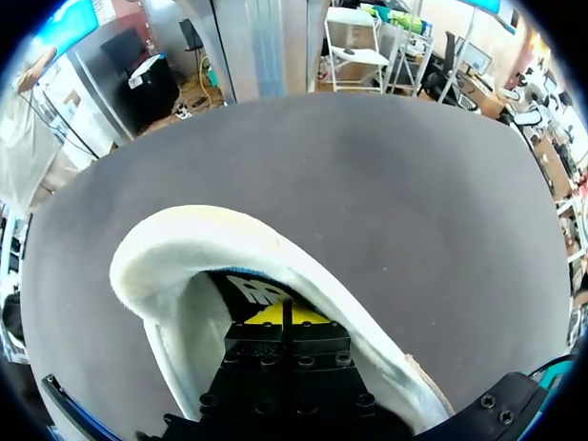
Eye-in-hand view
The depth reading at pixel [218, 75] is 48.1 cm.
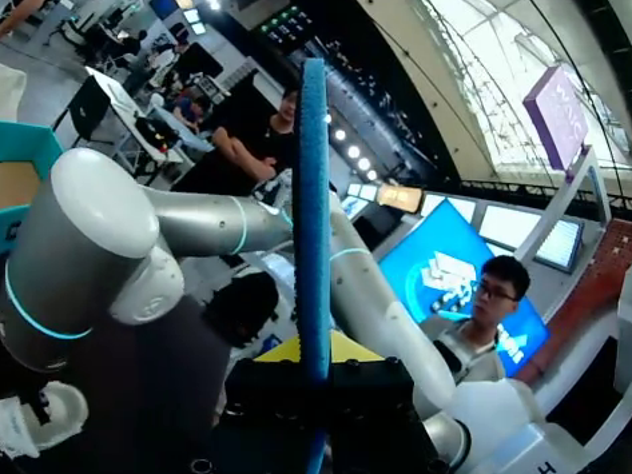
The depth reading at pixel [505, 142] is 430.1 cm.
